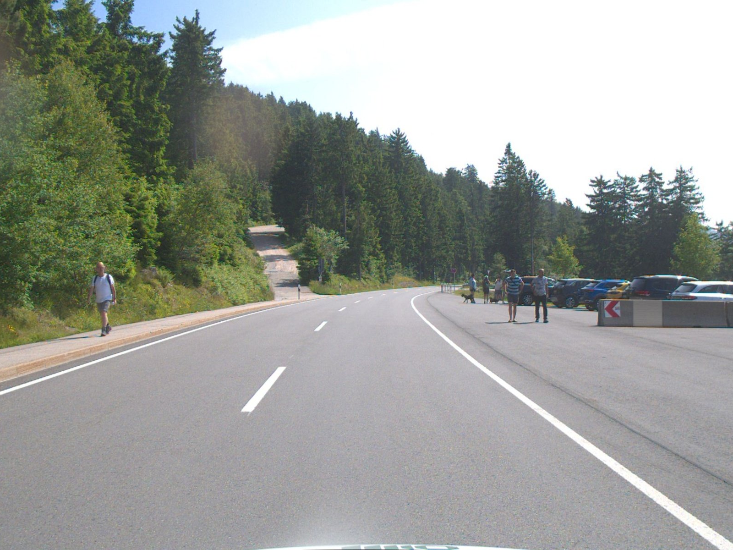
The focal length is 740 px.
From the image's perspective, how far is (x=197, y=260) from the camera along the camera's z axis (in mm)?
43890

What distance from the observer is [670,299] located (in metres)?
23.7

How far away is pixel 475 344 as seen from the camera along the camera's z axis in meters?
16.6

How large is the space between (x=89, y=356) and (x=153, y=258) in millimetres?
19613

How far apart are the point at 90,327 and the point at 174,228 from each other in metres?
17.8

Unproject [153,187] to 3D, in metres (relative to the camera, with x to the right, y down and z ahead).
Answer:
(-10.71, -4.19, 37.04)

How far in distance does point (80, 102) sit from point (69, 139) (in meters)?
1.68

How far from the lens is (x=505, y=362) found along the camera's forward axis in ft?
43.6

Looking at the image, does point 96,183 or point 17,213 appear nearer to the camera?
point 17,213

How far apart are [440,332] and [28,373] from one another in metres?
11.4

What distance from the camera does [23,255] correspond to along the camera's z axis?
18.1 metres

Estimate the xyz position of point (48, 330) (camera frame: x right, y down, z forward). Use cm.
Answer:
(-816, 136, 1894)

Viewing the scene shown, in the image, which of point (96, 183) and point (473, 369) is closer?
point (473, 369)

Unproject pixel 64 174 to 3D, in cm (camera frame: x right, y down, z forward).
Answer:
(-800, -254, 1953)

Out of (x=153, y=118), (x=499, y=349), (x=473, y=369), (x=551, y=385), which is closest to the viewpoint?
(x=551, y=385)

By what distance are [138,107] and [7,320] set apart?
2123 centimetres

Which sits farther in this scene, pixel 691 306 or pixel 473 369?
pixel 691 306

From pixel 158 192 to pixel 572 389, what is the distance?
3120 cm

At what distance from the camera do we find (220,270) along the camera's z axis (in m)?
45.5

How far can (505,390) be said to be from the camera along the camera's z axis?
996 centimetres

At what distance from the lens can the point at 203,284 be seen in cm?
3954

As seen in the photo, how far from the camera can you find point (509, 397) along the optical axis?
31.2 ft

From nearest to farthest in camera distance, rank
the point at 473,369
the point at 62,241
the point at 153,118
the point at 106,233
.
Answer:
the point at 473,369
the point at 62,241
the point at 106,233
the point at 153,118
